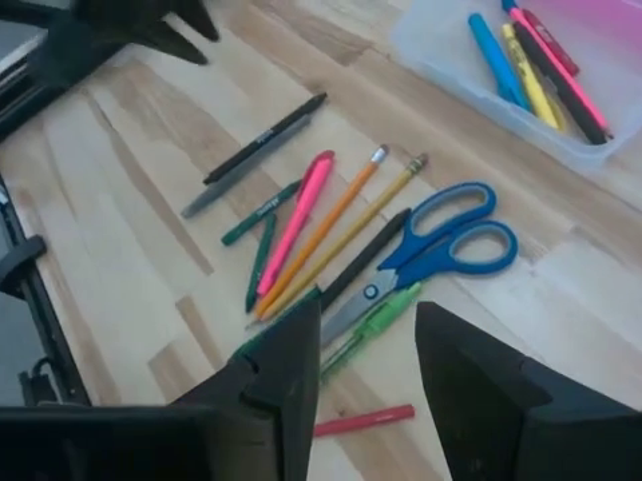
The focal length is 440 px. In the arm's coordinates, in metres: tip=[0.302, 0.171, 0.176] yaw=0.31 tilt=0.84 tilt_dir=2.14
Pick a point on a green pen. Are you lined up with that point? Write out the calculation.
Green pen: at (389, 309)
Where the gripper would land, going straight down: (424, 397)
Gap right in the image ~ -0.019 m
Gap up in the image ~ 0.059 m
Image right, in the arm's axes = (cos(yaw), sin(yaw)) = (cos(0.31), sin(0.31)) = (0.952, 0.305)
Image up, in the arm's axes = (-sin(yaw), cos(yaw)) = (-0.305, 0.952)
Move = gap right * image right + gap up * image up = -0.019 * (0.952, 0.305) + 0.059 * (-0.305, 0.952) = (-0.036, 0.050) m
New position = tip + move = (0.302, 0.171) + (-0.036, 0.050) = (0.266, 0.221) m
Length of the move = sqrt((-0.036)**2 + 0.050**2) = 0.062 m
Lined up (within 0.02 m)? 0.062 >= 0.02, so no
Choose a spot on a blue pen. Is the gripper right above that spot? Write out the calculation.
Blue pen: at (511, 92)
Where the gripper would land, going straight down: (424, 397)
Gap right in the image ~ 0.090 m
Gap up in the image ~ 0.229 m
Image right, in the arm's axes = (cos(yaw), sin(yaw)) = (cos(0.31), sin(0.31)) = (0.952, 0.305)
Image up, in the arm's axes = (-sin(yaw), cos(yaw)) = (-0.305, 0.952)
Move = gap right * image right + gap up * image up = 0.090 * (0.952, 0.305) + 0.229 * (-0.305, 0.952) = (0.016, 0.245) m
New position = tip + move = (0.302, 0.171) + (0.016, 0.245) = (0.318, 0.416) m
Length of the move = sqrt(0.016**2 + 0.245**2) = 0.246 m
Lined up (within 0.02 m)? 0.246 >= 0.02, so no
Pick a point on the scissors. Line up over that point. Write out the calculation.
Scissors: at (423, 258)
Where the gripper would land, going straight down: (424, 397)
Gap right in the image ~ 0.007 m
Gap up in the image ~ 0.094 m
Image right, in the arm's axes = (cos(yaw), sin(yaw)) = (cos(0.31), sin(0.31)) = (0.952, 0.305)
Image up, in the arm's axes = (-sin(yaw), cos(yaw)) = (-0.305, 0.952)
Move = gap right * image right + gap up * image up = 0.007 * (0.952, 0.305) + 0.094 * (-0.305, 0.952) = (-0.022, 0.092) m
New position = tip + move = (0.302, 0.171) + (-0.022, 0.092) = (0.280, 0.263) m
Length of the move = sqrt((-0.022)**2 + 0.092**2) = 0.095 m
Already lined up (within 0.02 m)? 0.095 >= 0.02, so no
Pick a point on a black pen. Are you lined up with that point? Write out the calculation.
Black pen: at (316, 100)
Where the gripper would land, going straight down: (424, 397)
Gap right in the image ~ -0.079 m
Gap up in the image ~ 0.272 m
Image right, in the arm's axes = (cos(yaw), sin(yaw)) = (cos(0.31), sin(0.31)) = (0.952, 0.305)
Image up, in the arm's axes = (-sin(yaw), cos(yaw)) = (-0.305, 0.952)
Move = gap right * image right + gap up * image up = -0.079 * (0.952, 0.305) + 0.272 * (-0.305, 0.952) = (-0.158, 0.235) m
New position = tip + move = (0.302, 0.171) + (-0.158, 0.235) = (0.144, 0.406) m
Length of the move = sqrt((-0.158)**2 + 0.235**2) = 0.283 m
Lined up (within 0.02 m)? 0.283 >= 0.02, so no
